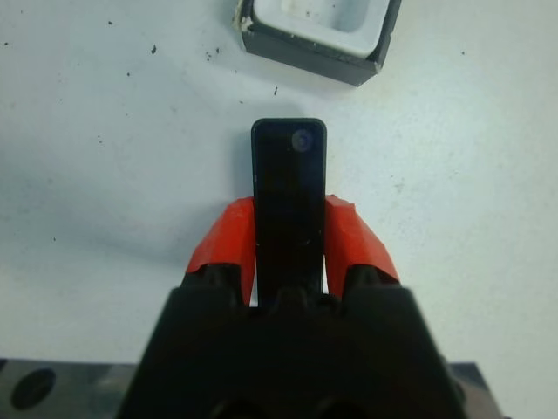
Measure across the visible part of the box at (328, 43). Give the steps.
Real size ≈ 5.1 cm
Edges: (242, 43), (389, 43)
Size in the image = 389 − 242 = 147 px
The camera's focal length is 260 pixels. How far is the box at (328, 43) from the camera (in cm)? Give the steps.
Depth = focal length × real size / size in the image = 260 × 5.1 / 147 = 9.0 cm
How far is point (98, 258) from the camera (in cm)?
11.6
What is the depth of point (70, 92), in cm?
9.8
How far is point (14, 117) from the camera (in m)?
0.097
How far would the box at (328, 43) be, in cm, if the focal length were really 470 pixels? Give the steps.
Depth = focal length × real size / size in the image = 470 × 5.1 / 147 = 16.3 cm
